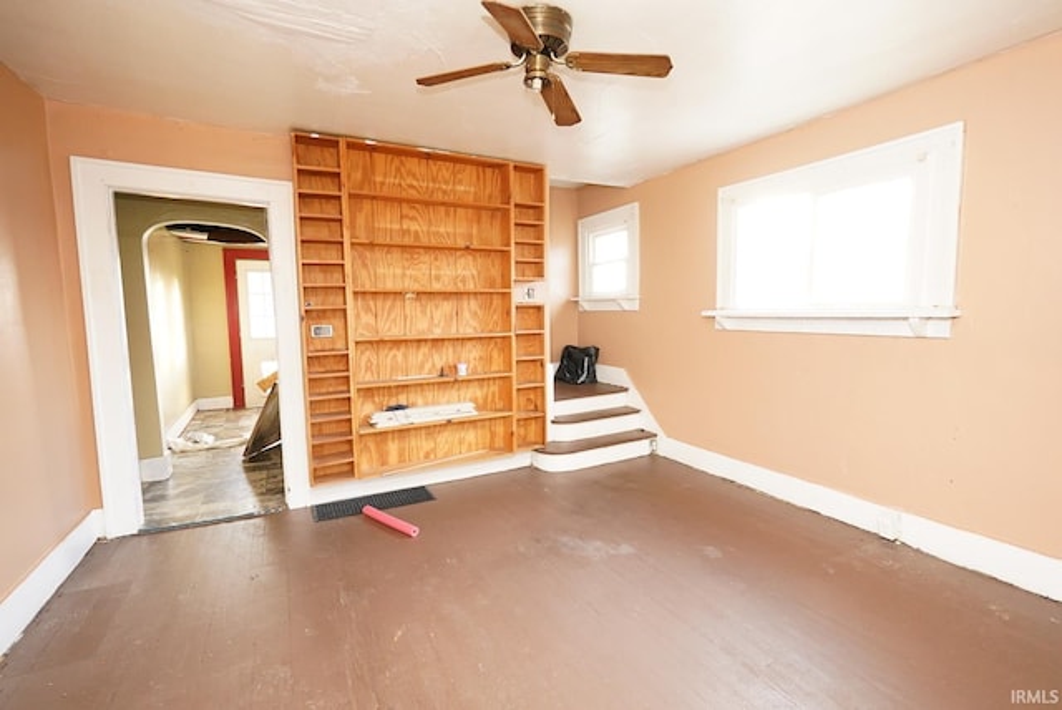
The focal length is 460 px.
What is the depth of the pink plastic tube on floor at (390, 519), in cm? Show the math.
Endpoints: (362, 509), (418, 534)
Real size ≈ 39.5 cm
Apparent size = √((418 - 362)² + (534 - 509)²) = 61 px
Depth = focal length · real size / apparent size = 460 · 39.5 / 61 = 297.9 cm
